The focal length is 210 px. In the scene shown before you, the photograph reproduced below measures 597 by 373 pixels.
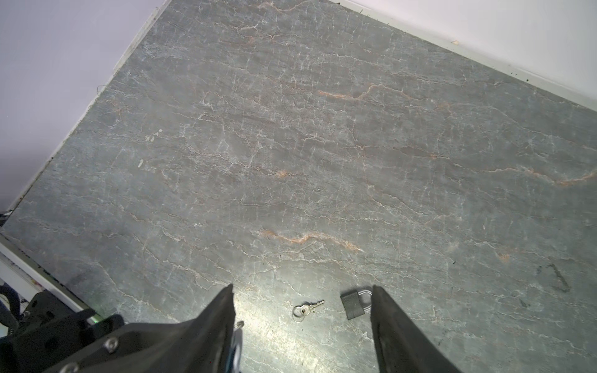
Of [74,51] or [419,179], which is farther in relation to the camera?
[74,51]

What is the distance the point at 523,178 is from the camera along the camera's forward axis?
35.6cm

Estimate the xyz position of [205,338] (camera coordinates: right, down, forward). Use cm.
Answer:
(-3.5, 5.3, 7.5)

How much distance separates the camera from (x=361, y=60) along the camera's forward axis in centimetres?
41.8

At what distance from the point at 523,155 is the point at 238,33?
0.588m

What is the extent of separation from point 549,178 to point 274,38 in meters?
0.560

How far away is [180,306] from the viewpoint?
1.128 feet

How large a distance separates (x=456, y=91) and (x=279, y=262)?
1.437 ft

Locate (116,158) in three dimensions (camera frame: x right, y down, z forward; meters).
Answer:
(-0.360, -0.039, 0.405)

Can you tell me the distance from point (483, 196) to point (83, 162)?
29.05 inches

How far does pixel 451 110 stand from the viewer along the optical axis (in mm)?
387

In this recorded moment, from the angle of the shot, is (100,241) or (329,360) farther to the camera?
(100,241)

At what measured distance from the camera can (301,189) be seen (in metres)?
0.372

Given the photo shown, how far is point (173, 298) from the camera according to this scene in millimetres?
347

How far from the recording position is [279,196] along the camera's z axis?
1.217 ft

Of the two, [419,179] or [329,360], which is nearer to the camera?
[329,360]

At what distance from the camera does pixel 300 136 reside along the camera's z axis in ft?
1.286

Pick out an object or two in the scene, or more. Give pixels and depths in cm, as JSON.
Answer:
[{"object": "dark grey padlock", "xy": [354, 305], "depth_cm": 31.8}, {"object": "ringed key", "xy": [305, 310], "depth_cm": 33.0}]
